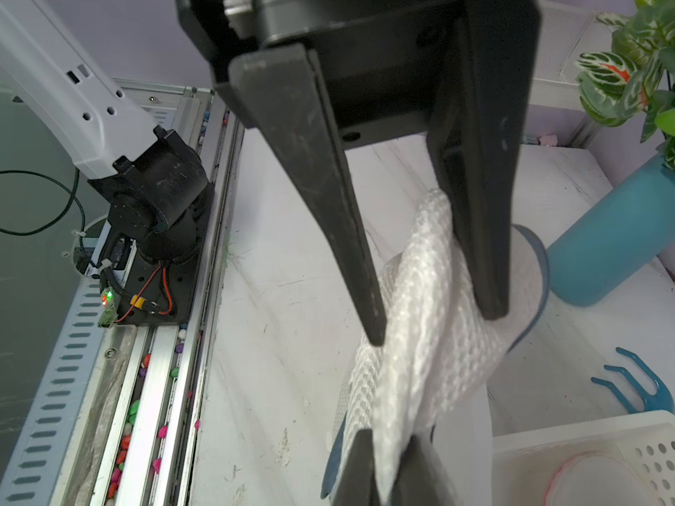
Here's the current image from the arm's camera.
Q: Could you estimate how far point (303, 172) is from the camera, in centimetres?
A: 8.9 centimetres
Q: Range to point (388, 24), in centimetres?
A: 8.4 centimetres
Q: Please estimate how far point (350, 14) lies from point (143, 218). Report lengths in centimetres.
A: 32.1 centimetres
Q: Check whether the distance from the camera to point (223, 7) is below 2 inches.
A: no
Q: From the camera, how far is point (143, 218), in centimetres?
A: 34.6 centimetres
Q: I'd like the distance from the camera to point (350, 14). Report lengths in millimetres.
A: 82 millimetres
